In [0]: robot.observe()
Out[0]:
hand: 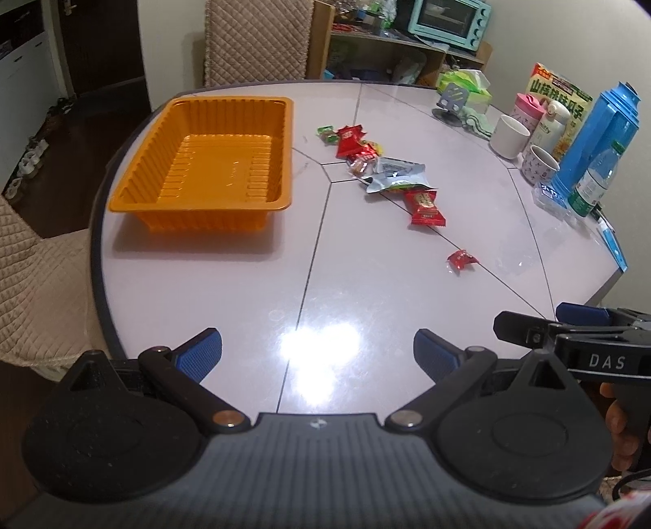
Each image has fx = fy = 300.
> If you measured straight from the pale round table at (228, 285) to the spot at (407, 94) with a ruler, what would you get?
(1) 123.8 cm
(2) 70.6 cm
(2) 70.6 cm
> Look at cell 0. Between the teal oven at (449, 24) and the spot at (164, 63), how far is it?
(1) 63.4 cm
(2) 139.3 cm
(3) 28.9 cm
(2) 139.3 cm
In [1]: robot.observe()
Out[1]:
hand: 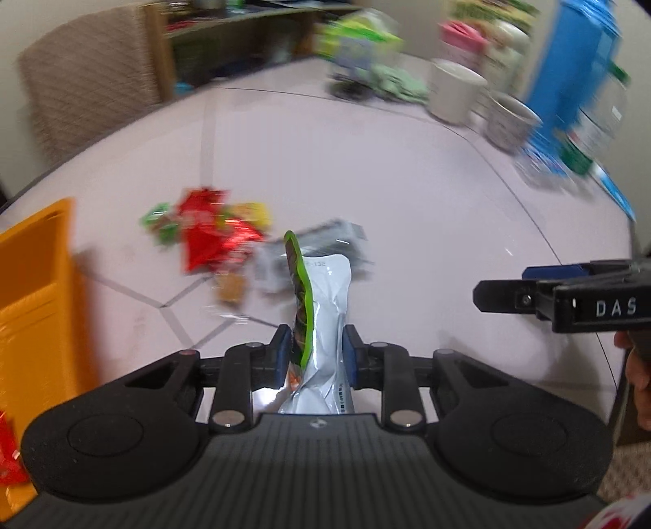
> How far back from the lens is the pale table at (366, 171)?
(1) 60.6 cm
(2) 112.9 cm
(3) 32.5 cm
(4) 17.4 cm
(3) 32.5 cm
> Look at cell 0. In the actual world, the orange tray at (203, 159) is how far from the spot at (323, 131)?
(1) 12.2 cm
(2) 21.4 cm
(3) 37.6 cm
(2) 21.4 cm
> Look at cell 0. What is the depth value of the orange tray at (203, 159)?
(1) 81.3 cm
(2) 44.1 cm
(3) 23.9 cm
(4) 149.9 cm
(2) 44.1 cm
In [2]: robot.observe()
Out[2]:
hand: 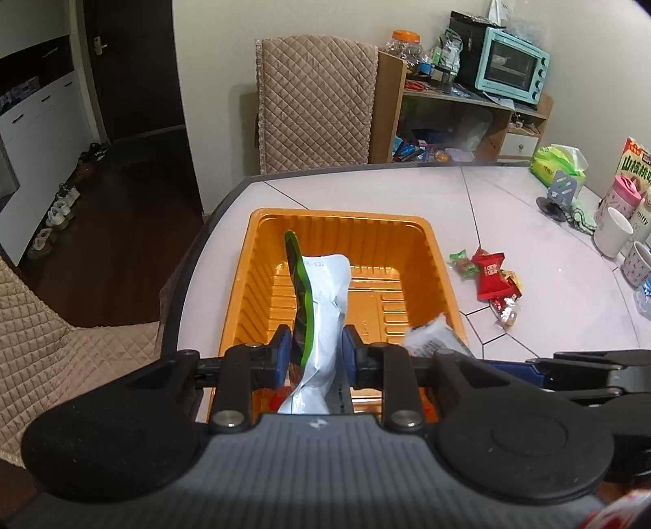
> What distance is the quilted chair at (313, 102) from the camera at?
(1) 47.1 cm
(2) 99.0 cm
(2) 99.0 cm
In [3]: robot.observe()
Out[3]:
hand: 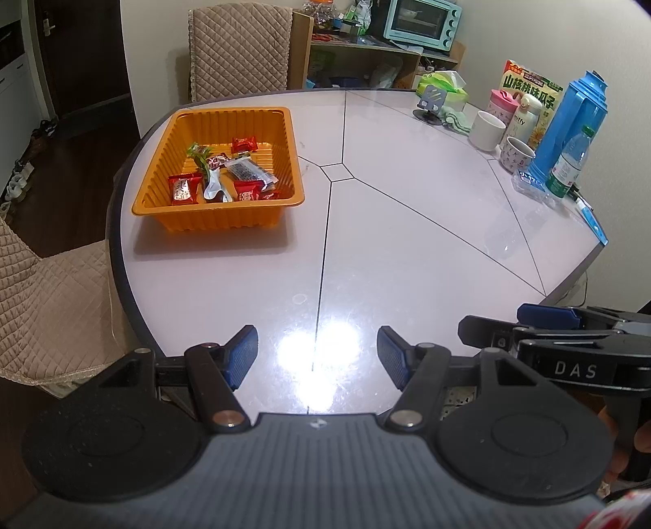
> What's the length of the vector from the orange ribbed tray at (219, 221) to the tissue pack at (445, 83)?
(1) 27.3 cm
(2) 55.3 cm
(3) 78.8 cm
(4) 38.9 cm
(3) 78.8 cm
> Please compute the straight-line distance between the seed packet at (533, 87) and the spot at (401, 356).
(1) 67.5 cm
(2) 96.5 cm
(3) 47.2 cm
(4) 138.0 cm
(2) 96.5 cm
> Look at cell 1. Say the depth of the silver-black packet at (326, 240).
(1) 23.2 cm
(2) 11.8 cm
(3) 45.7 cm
(1) 23.2 cm
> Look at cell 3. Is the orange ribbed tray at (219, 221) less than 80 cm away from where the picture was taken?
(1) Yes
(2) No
(1) Yes
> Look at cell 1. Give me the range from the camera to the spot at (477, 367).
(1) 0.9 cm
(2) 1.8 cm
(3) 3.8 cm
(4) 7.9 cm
(4) 7.9 cm
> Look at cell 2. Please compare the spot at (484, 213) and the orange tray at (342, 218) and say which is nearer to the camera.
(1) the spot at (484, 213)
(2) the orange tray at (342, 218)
(2) the orange tray at (342, 218)
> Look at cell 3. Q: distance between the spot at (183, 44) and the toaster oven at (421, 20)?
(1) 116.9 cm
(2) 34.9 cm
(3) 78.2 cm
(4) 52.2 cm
(1) 116.9 cm
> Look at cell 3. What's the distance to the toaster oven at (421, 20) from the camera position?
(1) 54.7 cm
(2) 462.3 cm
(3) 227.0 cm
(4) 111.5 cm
(4) 111.5 cm
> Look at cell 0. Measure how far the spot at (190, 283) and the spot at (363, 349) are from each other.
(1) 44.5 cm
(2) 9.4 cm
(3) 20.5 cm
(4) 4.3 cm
(3) 20.5 cm
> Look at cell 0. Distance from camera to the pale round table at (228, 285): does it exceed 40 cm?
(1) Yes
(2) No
(2) No
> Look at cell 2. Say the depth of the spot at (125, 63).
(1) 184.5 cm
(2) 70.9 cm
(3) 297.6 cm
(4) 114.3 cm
(1) 184.5 cm
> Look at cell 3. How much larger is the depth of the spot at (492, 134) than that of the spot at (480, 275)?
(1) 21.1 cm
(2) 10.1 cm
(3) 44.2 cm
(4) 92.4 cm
(1) 21.1 cm
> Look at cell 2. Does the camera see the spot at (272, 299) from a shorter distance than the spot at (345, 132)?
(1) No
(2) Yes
(2) Yes
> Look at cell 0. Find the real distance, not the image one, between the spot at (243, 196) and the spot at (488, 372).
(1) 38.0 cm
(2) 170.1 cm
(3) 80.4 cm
(1) 38.0 cm
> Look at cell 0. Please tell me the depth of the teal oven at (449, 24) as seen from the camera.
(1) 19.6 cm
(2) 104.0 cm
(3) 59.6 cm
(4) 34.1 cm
(2) 104.0 cm
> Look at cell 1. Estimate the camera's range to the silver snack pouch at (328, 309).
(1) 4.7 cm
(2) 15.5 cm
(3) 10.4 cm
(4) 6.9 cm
(2) 15.5 cm
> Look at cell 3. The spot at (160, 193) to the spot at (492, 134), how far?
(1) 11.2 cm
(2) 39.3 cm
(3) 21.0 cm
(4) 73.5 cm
(4) 73.5 cm
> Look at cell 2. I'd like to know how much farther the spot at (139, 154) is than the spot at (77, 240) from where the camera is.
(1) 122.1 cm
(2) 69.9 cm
(2) 69.9 cm
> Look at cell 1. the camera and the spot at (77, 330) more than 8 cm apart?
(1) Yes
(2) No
(1) Yes
